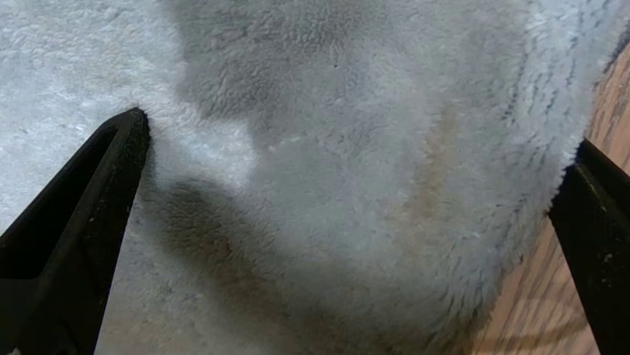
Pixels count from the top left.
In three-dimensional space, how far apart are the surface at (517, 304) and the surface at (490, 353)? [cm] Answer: around 2.2 cm
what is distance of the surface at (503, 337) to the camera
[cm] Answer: around 17.4 cm
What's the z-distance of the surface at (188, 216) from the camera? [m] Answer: around 0.131 m
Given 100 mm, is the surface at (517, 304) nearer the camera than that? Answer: no
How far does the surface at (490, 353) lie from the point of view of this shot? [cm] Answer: around 17.7 cm
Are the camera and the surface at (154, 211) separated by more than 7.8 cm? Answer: yes
